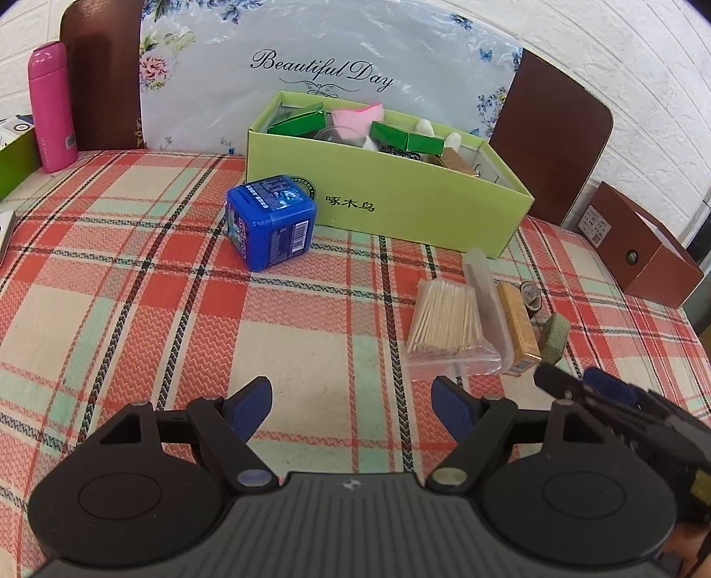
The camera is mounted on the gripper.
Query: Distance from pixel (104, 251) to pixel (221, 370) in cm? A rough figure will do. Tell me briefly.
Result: It comes to 17 cm.
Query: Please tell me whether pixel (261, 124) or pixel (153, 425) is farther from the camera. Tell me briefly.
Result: My answer is pixel (261, 124).
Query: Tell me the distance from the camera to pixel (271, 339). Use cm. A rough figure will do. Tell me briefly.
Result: It's roughly 23 cm from the lens.
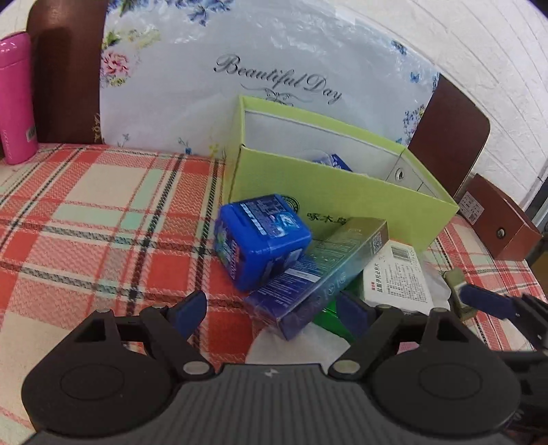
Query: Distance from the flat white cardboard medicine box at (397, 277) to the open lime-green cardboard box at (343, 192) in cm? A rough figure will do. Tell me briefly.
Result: It comes to 9 cm.
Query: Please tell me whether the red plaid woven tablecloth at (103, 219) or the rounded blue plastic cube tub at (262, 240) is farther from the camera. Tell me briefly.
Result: My answer is the red plaid woven tablecloth.
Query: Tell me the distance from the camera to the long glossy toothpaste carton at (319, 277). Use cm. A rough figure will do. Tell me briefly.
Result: It's roughly 18 cm from the lens.
